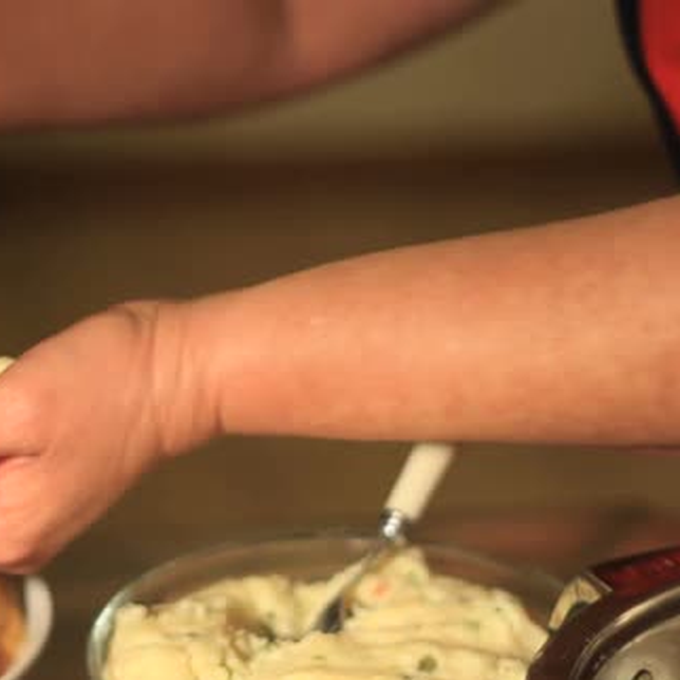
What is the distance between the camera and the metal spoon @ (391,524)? 90.9 centimeters.
